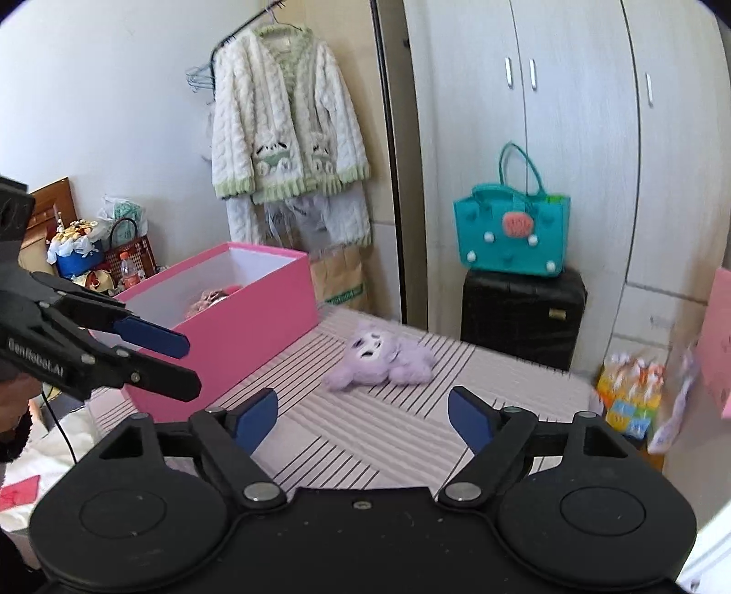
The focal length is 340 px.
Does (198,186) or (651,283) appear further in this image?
(198,186)

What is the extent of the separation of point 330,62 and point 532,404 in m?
1.239

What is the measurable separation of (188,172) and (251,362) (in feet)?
4.575

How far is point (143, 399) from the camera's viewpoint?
0.291 meters

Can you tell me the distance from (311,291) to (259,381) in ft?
0.481

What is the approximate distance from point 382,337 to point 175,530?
0.355m

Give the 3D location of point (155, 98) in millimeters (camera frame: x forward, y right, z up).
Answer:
(1086, -932, 988)

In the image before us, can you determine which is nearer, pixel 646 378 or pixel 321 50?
pixel 646 378

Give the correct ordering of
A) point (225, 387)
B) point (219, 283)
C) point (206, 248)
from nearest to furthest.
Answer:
point (225, 387)
point (219, 283)
point (206, 248)

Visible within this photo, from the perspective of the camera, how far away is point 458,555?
4.0 cm

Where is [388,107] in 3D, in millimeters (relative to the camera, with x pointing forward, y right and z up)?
(789, 71, 565)

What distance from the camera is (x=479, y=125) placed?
866 mm

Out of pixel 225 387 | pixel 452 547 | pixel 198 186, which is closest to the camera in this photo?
pixel 452 547

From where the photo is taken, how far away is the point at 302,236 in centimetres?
170.0

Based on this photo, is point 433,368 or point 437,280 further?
point 437,280

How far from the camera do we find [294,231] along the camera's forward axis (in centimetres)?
171.4

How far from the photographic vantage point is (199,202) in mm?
1460

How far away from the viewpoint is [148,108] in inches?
42.70

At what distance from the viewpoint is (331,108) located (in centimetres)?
105.1

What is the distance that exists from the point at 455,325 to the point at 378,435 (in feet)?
3.341

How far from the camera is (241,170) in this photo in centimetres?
92.7

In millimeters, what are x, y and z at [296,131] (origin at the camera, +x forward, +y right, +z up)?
(1017, -221, 632)

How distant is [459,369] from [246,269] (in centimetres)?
38.0
